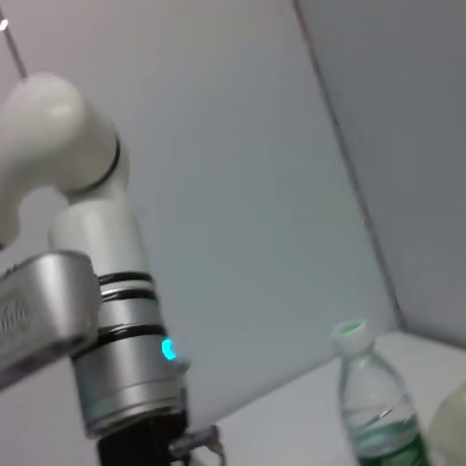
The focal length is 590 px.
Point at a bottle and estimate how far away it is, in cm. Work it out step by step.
Position in the image: (375, 411)
Edge pixels: (340, 406), (405, 389)
Size in pixels = sqrt((405 - 340)^2 + (406 - 389)^2) = 67 px
Physical size: about 5.3 cm
Distance from the camera = focal length * physical size / size in pixels = 590 * 5.3 / 67 = 46.7 cm
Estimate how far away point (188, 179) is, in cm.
84.7
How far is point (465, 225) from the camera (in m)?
0.698
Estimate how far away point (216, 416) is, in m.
0.868
